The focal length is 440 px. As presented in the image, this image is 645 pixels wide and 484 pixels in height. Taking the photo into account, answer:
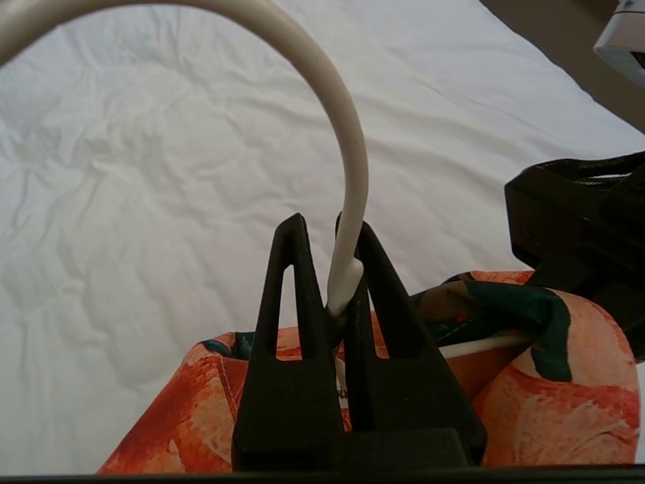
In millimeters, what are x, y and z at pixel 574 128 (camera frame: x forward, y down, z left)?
(575, -142, -314)

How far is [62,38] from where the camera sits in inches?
23.71

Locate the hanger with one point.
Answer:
(348,202)

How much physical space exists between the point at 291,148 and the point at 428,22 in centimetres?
30.5

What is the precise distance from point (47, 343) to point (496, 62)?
2.138 feet

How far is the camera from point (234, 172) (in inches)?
20.31

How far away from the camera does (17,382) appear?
1.280 feet

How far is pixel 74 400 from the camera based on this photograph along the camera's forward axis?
0.388m

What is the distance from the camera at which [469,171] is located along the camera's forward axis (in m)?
0.531

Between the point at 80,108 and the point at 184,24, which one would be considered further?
the point at 184,24

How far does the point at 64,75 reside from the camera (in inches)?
22.52

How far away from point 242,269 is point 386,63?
0.351 metres

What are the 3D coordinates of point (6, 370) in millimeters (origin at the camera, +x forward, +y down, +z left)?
(395, 125, 307)

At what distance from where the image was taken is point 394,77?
593 mm

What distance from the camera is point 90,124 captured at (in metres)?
0.536

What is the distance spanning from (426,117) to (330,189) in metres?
0.163

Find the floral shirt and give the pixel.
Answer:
(533,396)

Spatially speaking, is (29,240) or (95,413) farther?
(29,240)

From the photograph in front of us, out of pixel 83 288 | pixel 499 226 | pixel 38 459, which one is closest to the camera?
pixel 38 459
